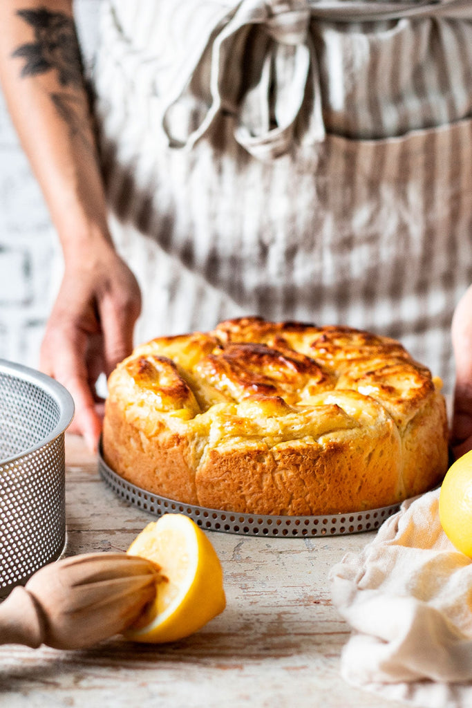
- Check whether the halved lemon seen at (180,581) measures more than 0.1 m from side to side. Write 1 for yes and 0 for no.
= 0
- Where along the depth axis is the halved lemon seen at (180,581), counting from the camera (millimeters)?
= 545
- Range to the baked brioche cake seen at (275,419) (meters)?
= 0.664
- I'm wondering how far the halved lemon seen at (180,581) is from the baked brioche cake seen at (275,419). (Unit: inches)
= 5.7
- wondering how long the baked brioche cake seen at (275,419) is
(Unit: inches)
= 7.8
